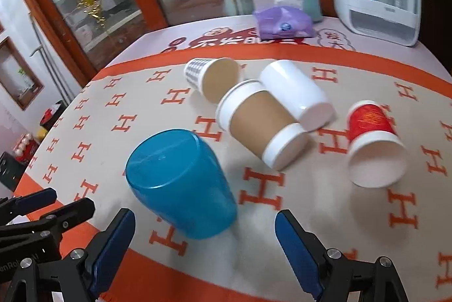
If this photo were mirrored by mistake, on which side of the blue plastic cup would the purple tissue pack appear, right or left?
left
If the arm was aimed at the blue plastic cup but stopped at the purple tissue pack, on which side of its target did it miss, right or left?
right
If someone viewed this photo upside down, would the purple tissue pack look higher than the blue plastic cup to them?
no
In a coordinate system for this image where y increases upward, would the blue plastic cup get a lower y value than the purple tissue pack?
yes
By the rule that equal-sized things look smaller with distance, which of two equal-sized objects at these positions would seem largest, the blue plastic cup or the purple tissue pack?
the blue plastic cup
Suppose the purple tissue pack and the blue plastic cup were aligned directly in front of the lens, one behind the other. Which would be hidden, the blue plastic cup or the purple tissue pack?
the purple tissue pack
